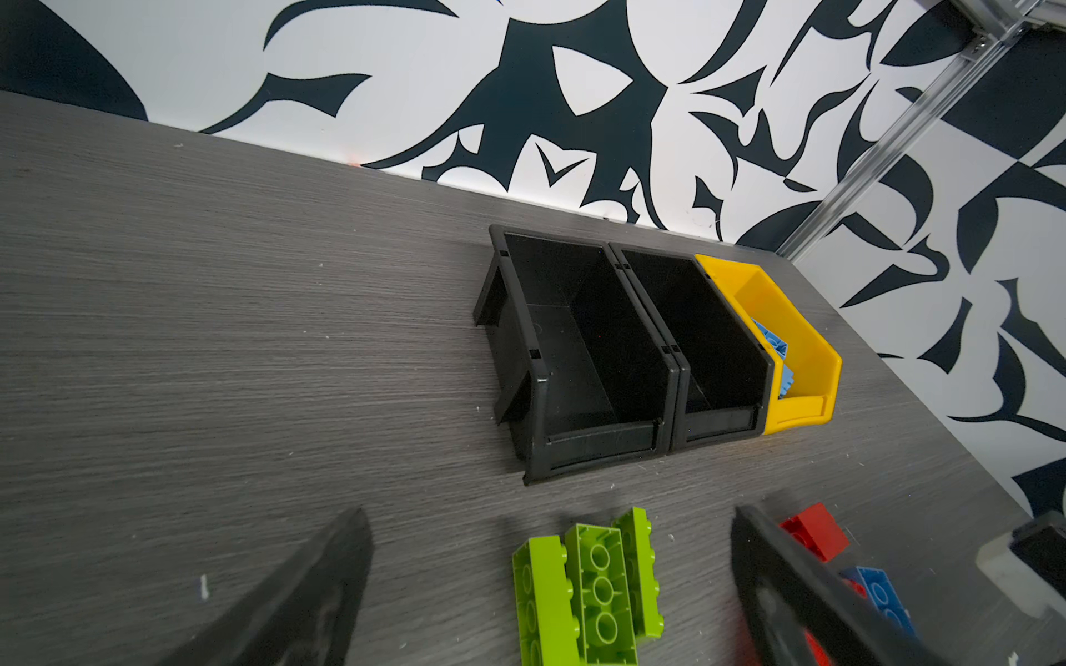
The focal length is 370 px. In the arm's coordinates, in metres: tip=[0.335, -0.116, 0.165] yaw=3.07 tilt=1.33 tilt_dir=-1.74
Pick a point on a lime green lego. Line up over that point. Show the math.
Lime green lego: at (634, 523)
Where the gripper would land: (435, 648)
Error right in the picture ≈ 0.109 m
Error up in the picture ≈ 0.059 m
Picture right, in the arm's axes = (cos(yaw), sin(yaw)) = (cos(3.07), sin(3.07)) = (-0.997, 0.072)
Picture up, in the arm's axes = (-sin(yaw), cos(yaw)) = (-0.072, -0.997)
Move = error right × picture right + error up × picture up = 0.109 × (-0.997, 0.072) + 0.059 × (-0.072, -0.997) = (-0.113, -0.051) m
New position = tip + move = (0.335, -0.116) + (-0.113, -0.051) = (0.222, -0.167) m
Distance to move = √((-0.113)² + (-0.051)²) = 0.124 m
Lined up to begin with (within 0.02 m)? 0.124 ≥ 0.02, so no
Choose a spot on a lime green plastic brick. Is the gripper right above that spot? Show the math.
Lime green plastic brick: at (601, 609)
Where the gripper would land: (435, 648)
Error right in the picture ≈ 0.086 m
Error up in the picture ≈ 0.018 m
Picture right, in the arm's axes = (cos(yaw), sin(yaw)) = (cos(3.07), sin(3.07)) = (-0.997, 0.072)
Picture up, in the arm's axes = (-sin(yaw), cos(yaw)) = (-0.072, -0.997)
Move = error right × picture right + error up × picture up = 0.086 × (-0.997, 0.072) + 0.018 × (-0.072, -0.997) = (-0.087, -0.012) m
New position = tip + move = (0.335, -0.116) + (-0.087, -0.012) = (0.248, -0.128) m
Distance to move = √((-0.087)² + (-0.012)²) = 0.088 m
Lined up (within 0.02 m)? 0.088 ≥ 0.02, so no
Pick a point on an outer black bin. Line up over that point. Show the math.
Outer black bin: at (586, 366)
Where the gripper would land: (435, 648)
Error right in the picture ≈ 0.100 m
Error up in the picture ≈ 0.201 m
Picture right, in the arm's axes = (cos(yaw), sin(yaw)) = (cos(3.07), sin(3.07)) = (-0.997, 0.072)
Picture up, in the arm's axes = (-sin(yaw), cos(yaw)) = (-0.072, -0.997)
Move = error right × picture right + error up × picture up = 0.100 × (-0.997, 0.072) + 0.201 × (-0.072, -0.997) = (-0.114, -0.193) m
New position = tip + move = (0.335, -0.116) + (-0.114, -0.193) = (0.221, -0.309) m
Distance to move = √((-0.114)² + (-0.193)²) = 0.224 m
Lined up to begin with (within 0.02 m)? 0.224 ≥ 0.02, so no
